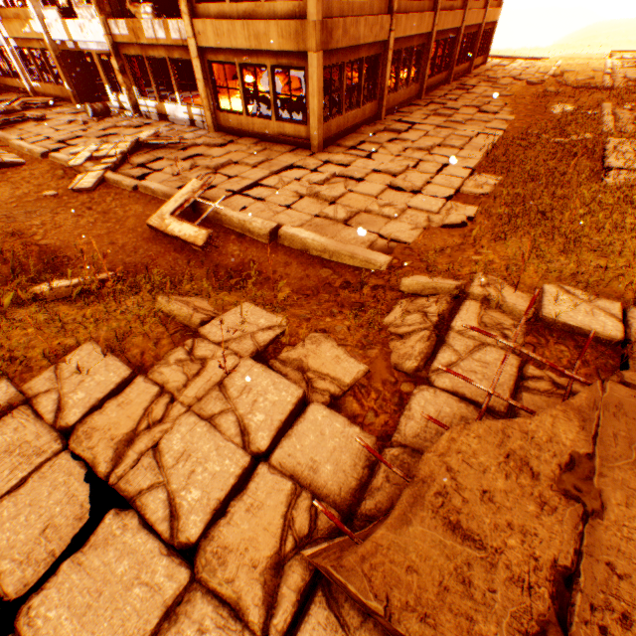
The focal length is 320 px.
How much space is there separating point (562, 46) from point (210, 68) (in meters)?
75.9

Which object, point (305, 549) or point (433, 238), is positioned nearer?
point (305, 549)

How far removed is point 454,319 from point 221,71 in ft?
66.6

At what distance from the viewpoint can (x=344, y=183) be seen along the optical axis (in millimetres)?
9078

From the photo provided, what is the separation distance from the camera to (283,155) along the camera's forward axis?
1078 centimetres

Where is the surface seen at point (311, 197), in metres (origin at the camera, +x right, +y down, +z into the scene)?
(-0.17, -3.20, 8.44)

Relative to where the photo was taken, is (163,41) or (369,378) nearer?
(369,378)

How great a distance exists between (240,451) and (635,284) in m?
5.44

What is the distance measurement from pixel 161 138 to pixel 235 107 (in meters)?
5.36

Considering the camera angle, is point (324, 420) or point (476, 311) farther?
point (476, 311)

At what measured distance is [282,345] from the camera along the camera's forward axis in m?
3.95

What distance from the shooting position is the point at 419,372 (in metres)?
3.62

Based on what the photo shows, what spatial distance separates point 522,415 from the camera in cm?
310

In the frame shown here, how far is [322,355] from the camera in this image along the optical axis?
3.70 m

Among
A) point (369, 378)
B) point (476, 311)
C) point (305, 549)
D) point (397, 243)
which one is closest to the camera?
point (305, 549)

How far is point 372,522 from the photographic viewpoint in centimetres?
232

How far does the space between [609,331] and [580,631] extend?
3310mm

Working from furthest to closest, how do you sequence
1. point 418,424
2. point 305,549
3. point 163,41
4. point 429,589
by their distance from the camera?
1. point 163,41
2. point 418,424
3. point 305,549
4. point 429,589

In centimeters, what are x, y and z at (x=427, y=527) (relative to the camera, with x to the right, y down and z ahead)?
(68, 129, 197)

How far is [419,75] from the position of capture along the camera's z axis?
16094mm

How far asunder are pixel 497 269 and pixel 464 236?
1.79 metres

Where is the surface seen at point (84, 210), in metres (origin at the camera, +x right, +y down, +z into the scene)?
(-5.99, -2.77, 8.17)

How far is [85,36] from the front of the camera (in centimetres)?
1370
